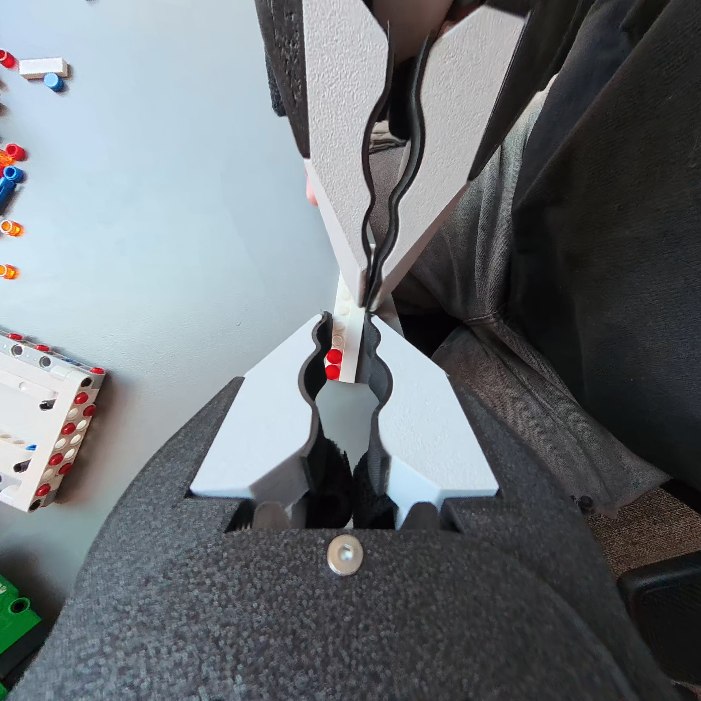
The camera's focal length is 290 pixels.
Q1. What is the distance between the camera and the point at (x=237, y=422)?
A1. Depth: 7.9 centimeters.

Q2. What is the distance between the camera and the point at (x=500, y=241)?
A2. Depth: 29.0 centimeters.

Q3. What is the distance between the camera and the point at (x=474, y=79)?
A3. Depth: 8.9 centimeters.

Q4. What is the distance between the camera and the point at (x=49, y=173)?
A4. Depth: 16.1 centimeters.

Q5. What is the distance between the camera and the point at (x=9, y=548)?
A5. Depth: 15.6 centimeters.

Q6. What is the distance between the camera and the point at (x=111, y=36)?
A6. Depth: 16.1 centimeters.

